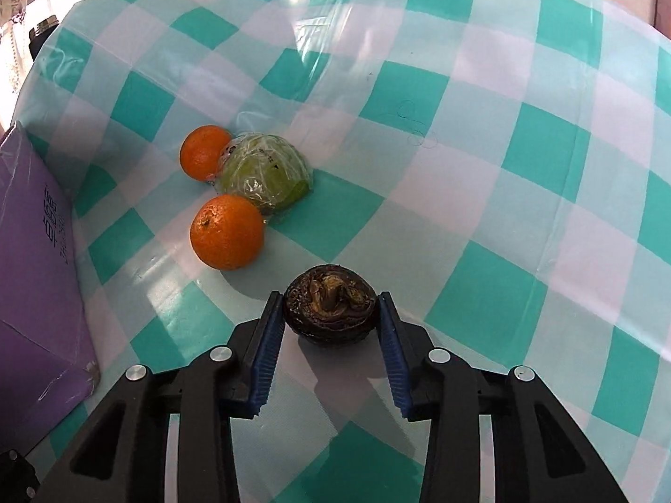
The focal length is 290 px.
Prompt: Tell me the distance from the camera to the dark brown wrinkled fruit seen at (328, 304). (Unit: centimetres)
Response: Around 10.8 cm

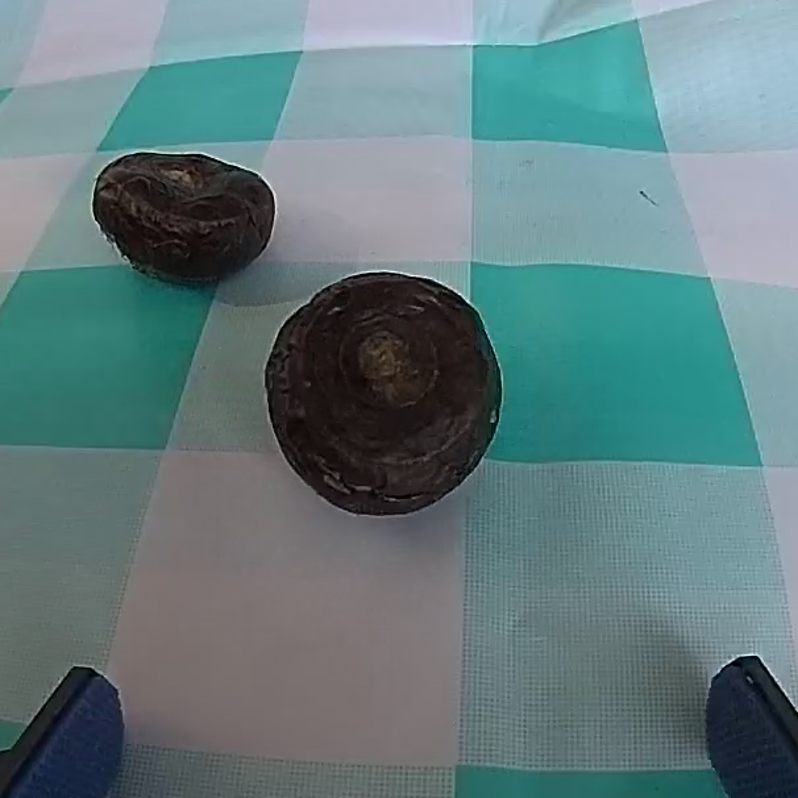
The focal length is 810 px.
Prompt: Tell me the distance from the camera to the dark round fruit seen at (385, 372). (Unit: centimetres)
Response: Around 13.1 cm

